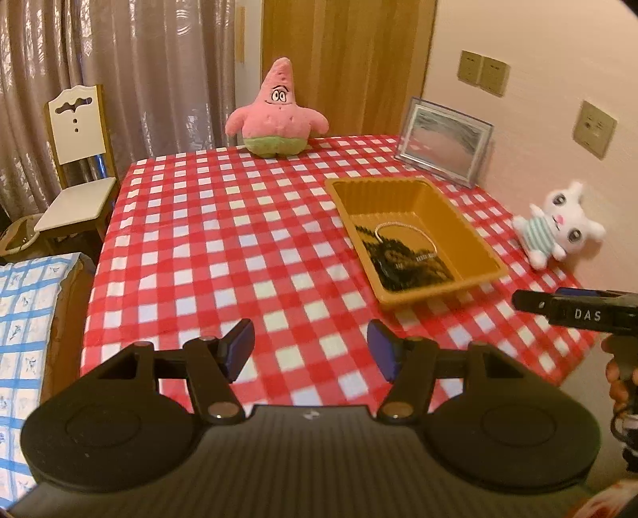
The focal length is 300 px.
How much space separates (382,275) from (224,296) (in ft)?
0.694

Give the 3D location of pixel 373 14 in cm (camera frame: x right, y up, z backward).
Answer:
(16.6, 64.9, -58.5)

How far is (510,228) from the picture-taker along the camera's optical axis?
0.558m

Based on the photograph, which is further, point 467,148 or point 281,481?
point 467,148

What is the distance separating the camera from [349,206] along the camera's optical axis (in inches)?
20.65

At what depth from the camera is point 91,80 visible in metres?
0.947

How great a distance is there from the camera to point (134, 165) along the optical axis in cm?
62.2

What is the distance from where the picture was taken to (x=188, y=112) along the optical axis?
1.359 m

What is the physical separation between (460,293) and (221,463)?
44.4 centimetres

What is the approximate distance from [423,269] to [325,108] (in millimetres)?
572

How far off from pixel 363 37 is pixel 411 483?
0.874 m

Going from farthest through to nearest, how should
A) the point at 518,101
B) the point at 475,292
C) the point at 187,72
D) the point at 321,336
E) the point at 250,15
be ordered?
1. the point at 187,72
2. the point at 250,15
3. the point at 518,101
4. the point at 475,292
5. the point at 321,336

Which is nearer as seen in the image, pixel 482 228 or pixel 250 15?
pixel 482 228

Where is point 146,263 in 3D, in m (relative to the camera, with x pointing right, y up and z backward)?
(-0.253, -0.009, -0.408)

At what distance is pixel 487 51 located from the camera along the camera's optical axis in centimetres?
51.0

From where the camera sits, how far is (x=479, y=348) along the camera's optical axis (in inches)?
3.35

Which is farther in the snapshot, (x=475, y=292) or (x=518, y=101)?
(x=518, y=101)

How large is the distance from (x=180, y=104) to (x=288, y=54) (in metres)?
0.980

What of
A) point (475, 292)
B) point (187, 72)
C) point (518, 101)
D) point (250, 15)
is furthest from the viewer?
point (187, 72)

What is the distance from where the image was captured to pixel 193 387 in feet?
0.225

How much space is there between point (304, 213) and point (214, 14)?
1.305 metres

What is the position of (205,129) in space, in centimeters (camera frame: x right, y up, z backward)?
(-58.8, 70.7, -146.0)

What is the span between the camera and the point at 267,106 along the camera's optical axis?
610 mm
